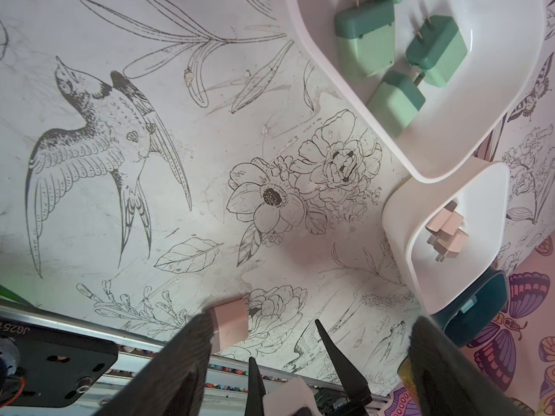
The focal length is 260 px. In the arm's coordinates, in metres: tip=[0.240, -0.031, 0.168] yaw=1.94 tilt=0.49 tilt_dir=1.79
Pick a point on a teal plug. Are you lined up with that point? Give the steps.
Teal plug: at (436, 52)
Spot straight below the gripper: (221, 152)
Offset right in the image ≈ 0.192 m
Offset up in the image ≈ 0.063 m
Image right, in the arm's axes = (cos(yaw), sin(yaw)) = (cos(1.94), sin(1.94)) = (-0.361, 0.933)
Image up, in the arm's axes = (-sin(yaw), cos(yaw)) = (-0.933, -0.361)
Move = offset right * image right + offset up * image up = 0.192 * (-0.361, 0.933) + 0.063 * (-0.933, -0.361) = (-0.128, 0.156) m
New position = tip + move = (0.240, -0.031) + (-0.128, 0.156) = (0.112, 0.125) m
Distance to move = sqrt((-0.128)^2 + 0.156^2) = 0.202 m
Lined up (within 0.02 m)? 0.202 >= 0.02, so no
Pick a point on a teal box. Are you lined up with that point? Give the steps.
Teal box: at (394, 104)
Spot straight below the gripper: (221, 152)
Offset right in the image ≈ 0.152 m
Offset up in the image ≈ 0.025 m
Image right, in the arm's axes = (cos(yaw), sin(yaw)) = (cos(1.94), sin(1.94)) = (-0.361, 0.933)
Image up, in the arm's axes = (-sin(yaw), cos(yaw)) = (-0.933, -0.361)
Move = offset right * image right + offset up * image up = 0.152 * (-0.361, 0.933) + 0.025 * (-0.933, -0.361) = (-0.078, 0.133) m
New position = tip + move = (0.240, -0.031) + (-0.078, 0.133) = (0.162, 0.102) m
Distance to move = sqrt((-0.078)^2 + 0.133^2) = 0.154 m
Lined up (within 0.02 m)? 0.154 >= 0.02, so no
